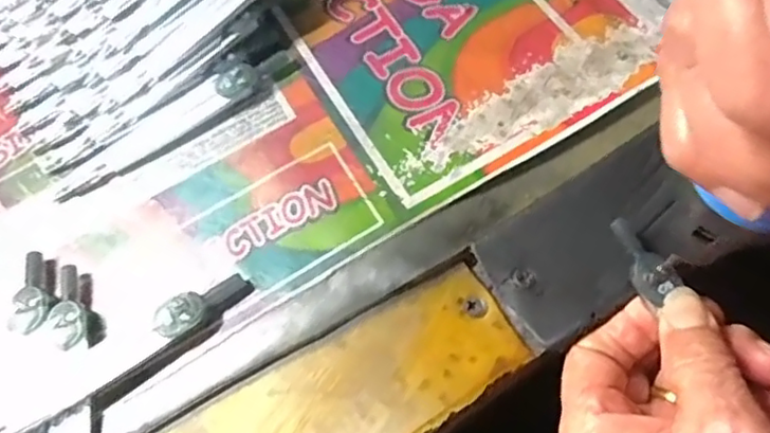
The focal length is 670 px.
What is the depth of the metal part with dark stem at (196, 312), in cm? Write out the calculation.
Edge pixels: (151, 328), (253, 284)
Actual span ≈ 4.1 cm
Apparent span = √((253 - 151)² + (328 - 284)²) = 111 px
Distance from the camera = focal length × actual span / apparent span = 670 × 4.1 / 111 = 24.7 cm
